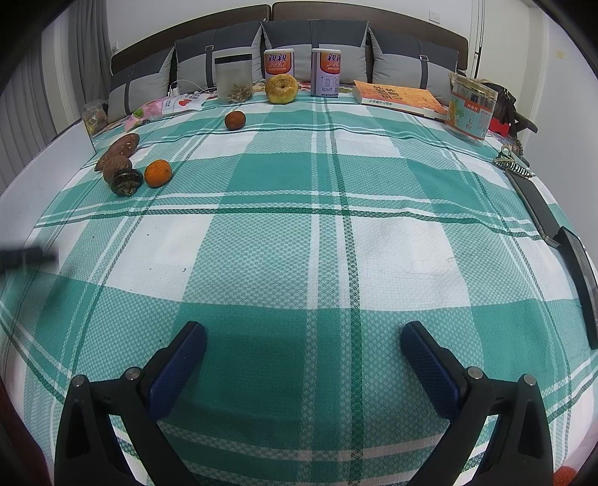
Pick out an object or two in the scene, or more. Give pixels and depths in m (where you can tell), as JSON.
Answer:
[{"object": "green-and-white checked cloth", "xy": [299, 239], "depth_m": 0.150}, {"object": "brown sweet potato", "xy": [116, 166], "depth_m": 0.188}, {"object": "bright orange", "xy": [158, 173], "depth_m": 0.190}, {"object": "clear jar", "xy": [234, 79]}, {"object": "large yellow citrus", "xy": [281, 89], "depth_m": 0.350}]

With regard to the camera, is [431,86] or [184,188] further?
[431,86]

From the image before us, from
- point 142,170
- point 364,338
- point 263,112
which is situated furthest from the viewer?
point 263,112

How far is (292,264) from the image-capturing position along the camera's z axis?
13.8cm

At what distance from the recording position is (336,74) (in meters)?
0.376

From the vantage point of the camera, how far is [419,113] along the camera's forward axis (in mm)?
370

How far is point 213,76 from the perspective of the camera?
3.014 feet

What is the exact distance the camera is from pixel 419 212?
0.170 m

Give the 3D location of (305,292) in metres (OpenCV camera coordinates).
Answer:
(0.002, 0.019, 0.126)

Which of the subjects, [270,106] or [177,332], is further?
[270,106]

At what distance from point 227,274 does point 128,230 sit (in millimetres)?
117

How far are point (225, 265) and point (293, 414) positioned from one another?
94 mm

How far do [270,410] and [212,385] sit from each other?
30mm

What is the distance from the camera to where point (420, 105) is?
0.368 meters

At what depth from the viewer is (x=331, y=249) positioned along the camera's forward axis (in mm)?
145

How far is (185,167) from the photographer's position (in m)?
0.223

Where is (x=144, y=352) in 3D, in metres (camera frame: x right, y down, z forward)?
(-0.088, 0.053, 0.099)

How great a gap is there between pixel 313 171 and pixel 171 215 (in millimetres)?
133
